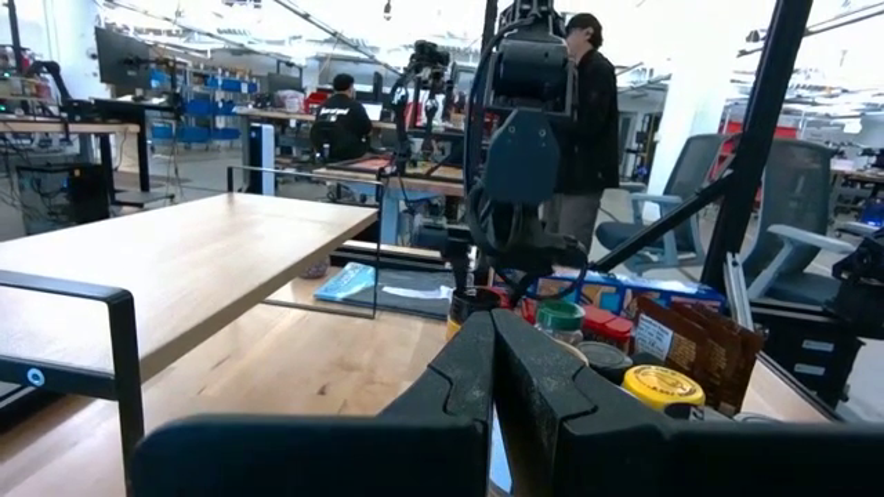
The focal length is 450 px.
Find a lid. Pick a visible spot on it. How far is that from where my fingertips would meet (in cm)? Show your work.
Where the fingertips would meet: pixel (486, 330), depth ≈ 11.0 cm
Lid: pixel (560, 315), depth ≈ 39.2 cm
Ahead = object depth − fingertip depth = 39.2 − 11.0 = 28.2 cm
Right of the fingertips ≈ 9.1 cm
Down from the fingertips ≈ 3.6 cm
Distance = √(ahead² + right² + down²) = √(28.2² + 9.1² + 3.6²) = 29.8 cm
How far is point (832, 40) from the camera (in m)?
3.590
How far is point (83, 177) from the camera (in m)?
3.122
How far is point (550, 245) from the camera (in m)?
0.431
